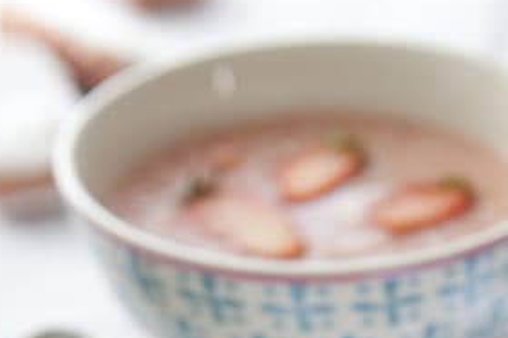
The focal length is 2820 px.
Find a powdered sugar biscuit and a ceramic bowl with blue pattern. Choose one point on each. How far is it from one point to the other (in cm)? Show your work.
Powdered sugar biscuit: pixel (8, 116), depth ≈ 75.3 cm
Ceramic bowl with blue pattern: pixel (313, 293), depth ≈ 61.3 cm
Gap in the image plane ≈ 10.4 cm
Depth gap = 75.3 − 61.3 = 14.0 cm
Total distance = √(gap in the image plane² + depth gap²) = √(10.4² + 14.0²) = 17.4 cm
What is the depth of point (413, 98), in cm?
70.2
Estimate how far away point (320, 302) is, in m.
0.61
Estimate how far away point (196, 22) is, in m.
0.84
